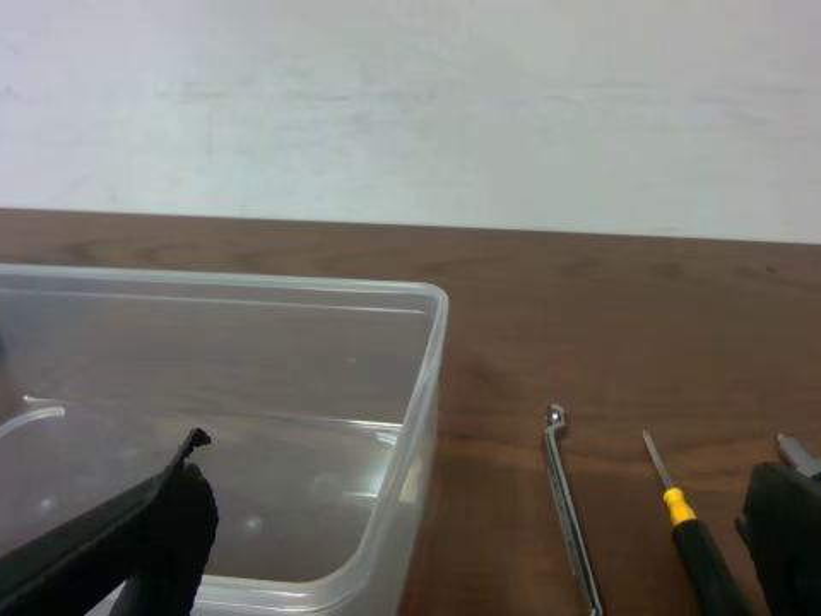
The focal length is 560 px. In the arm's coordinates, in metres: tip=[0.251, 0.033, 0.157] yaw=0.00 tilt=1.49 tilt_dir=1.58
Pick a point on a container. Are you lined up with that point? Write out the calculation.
Container: pixel (108, 358)
Spot straight below the gripper: below the image
Offset right in the image ≈ -0.246 m
Offset up in the image ≈ 0.230 m
Image right, in the arm's axes = (cos(yaw), sin(yaw)) = (cos(0.00), sin(0.00)) = (1.000, 0.000)
Image up, in the arm's axes = (-sin(yaw), cos(yaw)) = (0.000, 1.000)
Move = offset right * image right + offset up * image up = -0.246 * (1.000, 0.000) + 0.230 * (0.000, 1.000) = (-0.246, 0.230) m
Target = tip + move = (0.251, 0.033) + (-0.246, 0.230) = (0.005, 0.263) m
Distance to move = sqrt((-0.246)^2 + 0.230^2) = 0.337 m
Lined up (within 0.02 m)? 0.337 >= 0.02, so no
